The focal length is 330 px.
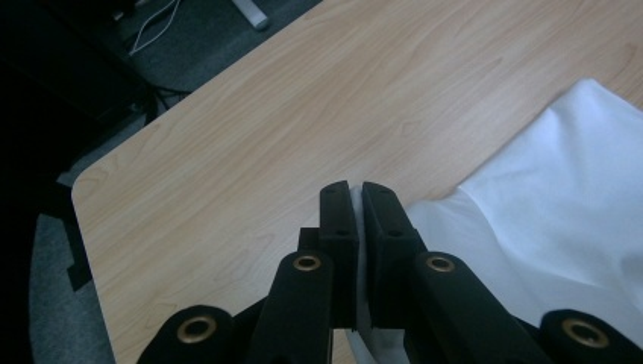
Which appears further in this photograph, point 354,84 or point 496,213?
point 354,84

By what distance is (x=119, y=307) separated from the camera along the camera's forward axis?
28.5cm

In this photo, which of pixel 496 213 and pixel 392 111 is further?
pixel 392 111

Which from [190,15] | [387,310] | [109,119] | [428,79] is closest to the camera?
[387,310]

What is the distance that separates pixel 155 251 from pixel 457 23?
1.154 feet

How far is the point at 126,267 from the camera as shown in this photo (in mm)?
298

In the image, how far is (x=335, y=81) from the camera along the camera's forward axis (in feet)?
1.051

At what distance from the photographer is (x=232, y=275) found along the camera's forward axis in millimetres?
270

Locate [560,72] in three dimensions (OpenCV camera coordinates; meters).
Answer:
(0.195, -0.090, 0.267)

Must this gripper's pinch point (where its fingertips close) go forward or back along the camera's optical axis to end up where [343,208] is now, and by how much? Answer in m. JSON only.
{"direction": "back", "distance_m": 0.022}

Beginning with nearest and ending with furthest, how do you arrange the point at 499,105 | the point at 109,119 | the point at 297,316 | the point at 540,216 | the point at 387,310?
the point at 297,316, the point at 387,310, the point at 540,216, the point at 499,105, the point at 109,119

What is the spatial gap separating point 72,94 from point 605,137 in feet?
4.495

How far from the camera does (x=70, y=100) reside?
1090 mm

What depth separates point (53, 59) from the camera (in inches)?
40.27

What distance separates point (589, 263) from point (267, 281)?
0.727 feet

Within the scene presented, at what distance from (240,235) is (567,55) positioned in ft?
1.026

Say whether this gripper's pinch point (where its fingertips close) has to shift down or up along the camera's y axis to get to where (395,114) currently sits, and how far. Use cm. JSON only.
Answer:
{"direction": "up", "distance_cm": 6.7}

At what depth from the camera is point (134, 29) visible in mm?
1641

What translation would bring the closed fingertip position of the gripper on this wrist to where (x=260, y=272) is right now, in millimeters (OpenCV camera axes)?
(-59, 65, 151)

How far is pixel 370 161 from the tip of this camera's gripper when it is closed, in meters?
0.169

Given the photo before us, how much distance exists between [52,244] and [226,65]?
3.002ft

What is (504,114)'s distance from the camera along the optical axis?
0.867 ft

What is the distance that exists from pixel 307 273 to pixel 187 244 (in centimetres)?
25.6

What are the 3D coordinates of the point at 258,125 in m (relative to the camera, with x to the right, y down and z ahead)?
(-0.062, -0.056, 0.323)

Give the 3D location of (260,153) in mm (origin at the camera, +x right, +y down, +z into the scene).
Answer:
(-58, -27, 309)

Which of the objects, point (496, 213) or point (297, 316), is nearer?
point (297, 316)

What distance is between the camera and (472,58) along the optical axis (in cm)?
29.2
